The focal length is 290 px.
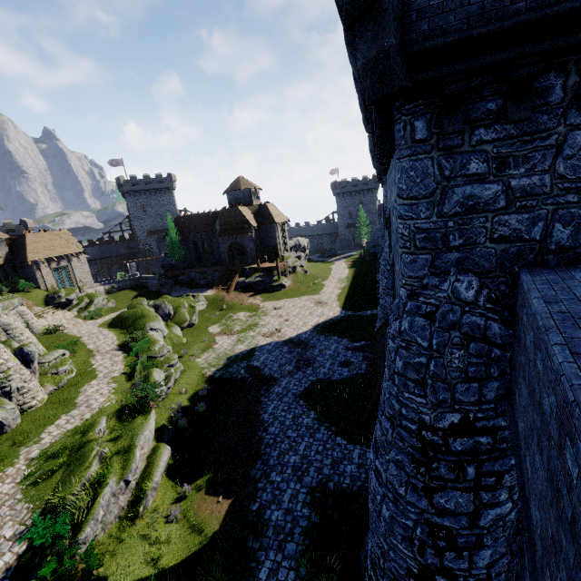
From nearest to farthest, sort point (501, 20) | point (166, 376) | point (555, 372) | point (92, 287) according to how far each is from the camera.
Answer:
point (555, 372) → point (501, 20) → point (166, 376) → point (92, 287)

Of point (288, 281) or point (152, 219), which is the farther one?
point (152, 219)

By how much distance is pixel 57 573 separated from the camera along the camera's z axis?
30.9ft

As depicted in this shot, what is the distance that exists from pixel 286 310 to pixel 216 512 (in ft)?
79.2

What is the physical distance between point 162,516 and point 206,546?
8.15 ft

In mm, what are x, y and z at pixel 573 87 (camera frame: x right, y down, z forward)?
(4620, -3315, 4746)

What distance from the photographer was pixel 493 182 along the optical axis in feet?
17.8

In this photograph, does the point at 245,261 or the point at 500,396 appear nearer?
the point at 500,396

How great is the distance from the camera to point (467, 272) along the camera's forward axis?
5973mm

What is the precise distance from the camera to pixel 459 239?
5.85 meters

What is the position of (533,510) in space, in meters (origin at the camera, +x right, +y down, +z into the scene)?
(2.89, 2.62, 3.46)

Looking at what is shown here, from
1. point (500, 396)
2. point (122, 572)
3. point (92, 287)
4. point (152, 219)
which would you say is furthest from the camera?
point (152, 219)

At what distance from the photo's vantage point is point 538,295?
4.27 metres

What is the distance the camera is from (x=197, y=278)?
1781 inches

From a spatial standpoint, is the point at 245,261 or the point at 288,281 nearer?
the point at 288,281

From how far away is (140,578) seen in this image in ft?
33.0

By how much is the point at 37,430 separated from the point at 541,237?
74.8 feet

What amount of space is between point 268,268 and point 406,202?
37660 millimetres

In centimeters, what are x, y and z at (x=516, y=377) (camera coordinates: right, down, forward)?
(413, 159, 532)

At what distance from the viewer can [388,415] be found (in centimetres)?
745

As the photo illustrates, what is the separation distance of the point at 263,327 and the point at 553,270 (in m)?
27.3

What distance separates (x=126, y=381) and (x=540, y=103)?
23.9 meters

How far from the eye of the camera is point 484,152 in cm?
532
